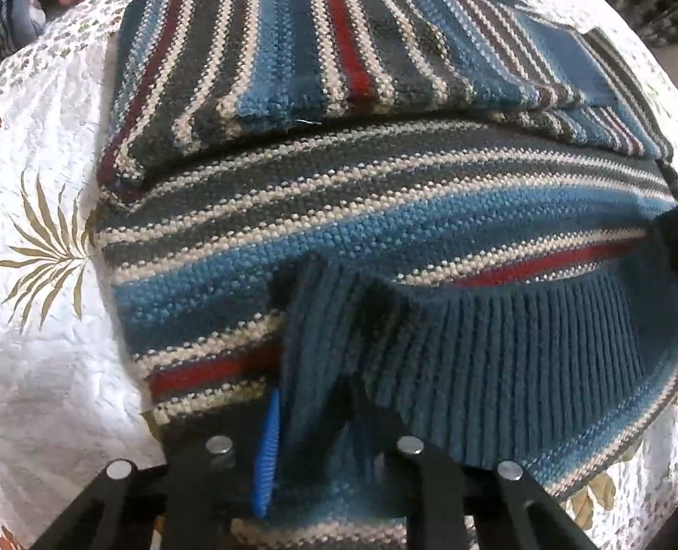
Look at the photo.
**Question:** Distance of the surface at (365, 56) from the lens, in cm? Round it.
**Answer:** approximately 15 cm

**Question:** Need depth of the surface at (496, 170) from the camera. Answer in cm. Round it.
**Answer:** approximately 16 cm

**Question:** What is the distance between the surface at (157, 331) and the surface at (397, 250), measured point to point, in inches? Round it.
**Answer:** approximately 4 in

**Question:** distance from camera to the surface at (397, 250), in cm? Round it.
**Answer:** approximately 14 cm

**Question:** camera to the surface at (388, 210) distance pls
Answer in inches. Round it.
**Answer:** approximately 6 in

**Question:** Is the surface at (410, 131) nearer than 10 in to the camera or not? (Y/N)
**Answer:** Y

